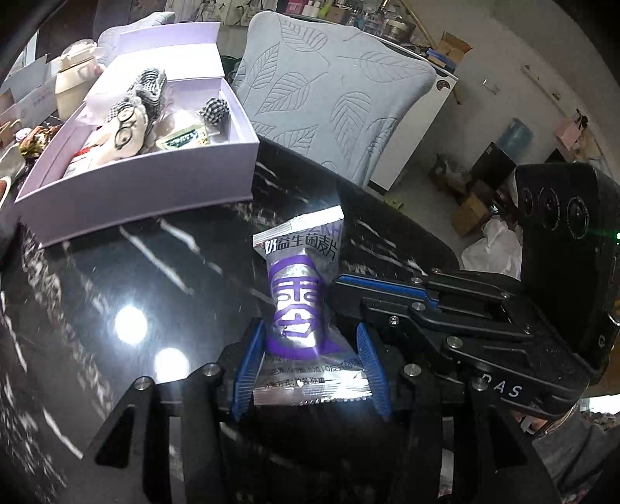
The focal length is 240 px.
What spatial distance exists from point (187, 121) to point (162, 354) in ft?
0.773

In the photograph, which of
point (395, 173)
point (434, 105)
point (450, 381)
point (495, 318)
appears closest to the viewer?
point (450, 381)

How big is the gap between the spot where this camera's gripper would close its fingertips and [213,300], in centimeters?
6.5

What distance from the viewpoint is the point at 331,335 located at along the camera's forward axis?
0.368 ft

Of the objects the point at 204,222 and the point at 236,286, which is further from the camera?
the point at 204,222

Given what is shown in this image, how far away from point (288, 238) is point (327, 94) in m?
0.442

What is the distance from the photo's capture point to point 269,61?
393mm

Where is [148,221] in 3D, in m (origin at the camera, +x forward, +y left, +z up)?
(0.161, 0.132, 0.033)

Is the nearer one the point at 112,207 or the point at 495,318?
the point at 495,318

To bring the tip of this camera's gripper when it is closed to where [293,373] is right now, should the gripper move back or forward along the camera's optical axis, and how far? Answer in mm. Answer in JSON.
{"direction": "back", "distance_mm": 36}

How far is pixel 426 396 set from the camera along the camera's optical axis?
6.0cm

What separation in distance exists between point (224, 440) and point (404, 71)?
0.590 m

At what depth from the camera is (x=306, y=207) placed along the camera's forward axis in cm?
21.9

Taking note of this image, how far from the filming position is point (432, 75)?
1.017ft

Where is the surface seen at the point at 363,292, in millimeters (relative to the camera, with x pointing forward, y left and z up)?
(116, -27, -15)

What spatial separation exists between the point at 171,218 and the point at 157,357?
0.110m

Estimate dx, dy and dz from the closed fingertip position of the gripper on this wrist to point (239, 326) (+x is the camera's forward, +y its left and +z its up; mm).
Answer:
(11, 43, -6)

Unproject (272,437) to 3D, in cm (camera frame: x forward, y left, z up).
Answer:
(10.9, 2.1, -10.1)

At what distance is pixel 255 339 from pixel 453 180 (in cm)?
244.4

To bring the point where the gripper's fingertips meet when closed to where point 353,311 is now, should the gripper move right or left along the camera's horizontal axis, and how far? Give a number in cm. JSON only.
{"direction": "right", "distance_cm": 2.2}

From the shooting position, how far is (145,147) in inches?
7.12

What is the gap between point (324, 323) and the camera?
0.115 meters

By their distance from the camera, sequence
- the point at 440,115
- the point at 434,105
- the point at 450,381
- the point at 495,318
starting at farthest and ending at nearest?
the point at 440,115
the point at 434,105
the point at 495,318
the point at 450,381

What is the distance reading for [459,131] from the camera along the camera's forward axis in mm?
1727

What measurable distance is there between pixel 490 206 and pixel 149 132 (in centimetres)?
260.3

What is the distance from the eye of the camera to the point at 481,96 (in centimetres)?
136.4
